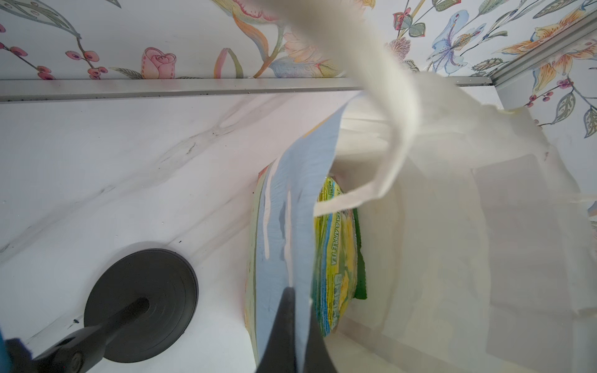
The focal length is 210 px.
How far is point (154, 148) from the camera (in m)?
0.301
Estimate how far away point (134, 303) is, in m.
0.227
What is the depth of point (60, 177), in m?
0.260
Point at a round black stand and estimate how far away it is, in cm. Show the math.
Location: (154, 275)
Edge pixels: (116, 262), (169, 346)
Apparent size = sqrt((169 - 116)^2 + (346 - 262)^2) = 99 px
Real size: about 11.4 cm
Distance = focal length * real size / apparent size = 210 * 11.4 / 99 = 24.2 cm
